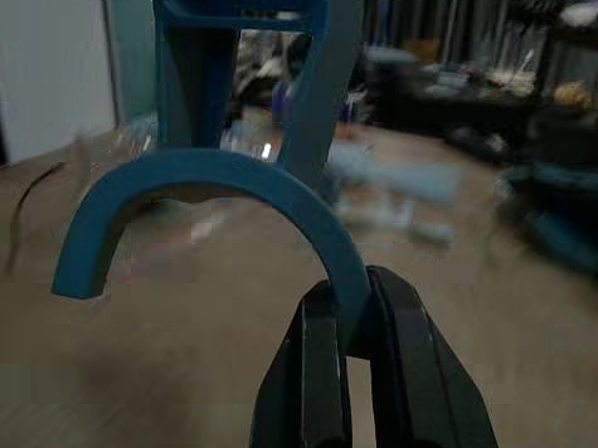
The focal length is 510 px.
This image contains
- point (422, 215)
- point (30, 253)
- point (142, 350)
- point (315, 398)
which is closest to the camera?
point (315, 398)

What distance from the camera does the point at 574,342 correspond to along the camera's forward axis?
12.35 inches

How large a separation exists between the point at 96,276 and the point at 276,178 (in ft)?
0.138

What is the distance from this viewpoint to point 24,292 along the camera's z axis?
0.334 m

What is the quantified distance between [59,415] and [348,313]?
205mm

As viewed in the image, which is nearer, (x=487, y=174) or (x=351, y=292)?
(x=351, y=292)

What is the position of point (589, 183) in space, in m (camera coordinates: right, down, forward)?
(0.252, -0.035, 0.439)

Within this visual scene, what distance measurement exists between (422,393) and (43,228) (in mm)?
408

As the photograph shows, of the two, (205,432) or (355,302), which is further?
(205,432)

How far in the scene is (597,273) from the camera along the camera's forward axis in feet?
1.262

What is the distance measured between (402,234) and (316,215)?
351 millimetres

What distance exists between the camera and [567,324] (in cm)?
33.2

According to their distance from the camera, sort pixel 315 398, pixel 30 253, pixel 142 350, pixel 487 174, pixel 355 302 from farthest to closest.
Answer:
pixel 487 174 → pixel 30 253 → pixel 142 350 → pixel 355 302 → pixel 315 398

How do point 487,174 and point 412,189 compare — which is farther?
point 487,174

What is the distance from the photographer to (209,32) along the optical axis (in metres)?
0.130

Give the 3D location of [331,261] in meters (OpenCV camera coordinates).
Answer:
(0.006, 0.007, 0.099)

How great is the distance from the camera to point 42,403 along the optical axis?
0.251 meters

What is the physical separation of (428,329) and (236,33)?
0.095 m

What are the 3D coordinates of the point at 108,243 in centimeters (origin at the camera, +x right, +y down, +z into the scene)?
(-3.8, 0.4, 10.5)

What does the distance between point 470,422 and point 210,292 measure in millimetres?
288

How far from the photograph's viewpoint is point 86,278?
0.338 feet

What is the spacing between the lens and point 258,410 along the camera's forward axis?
0.075 m

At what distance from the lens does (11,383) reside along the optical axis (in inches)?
10.31
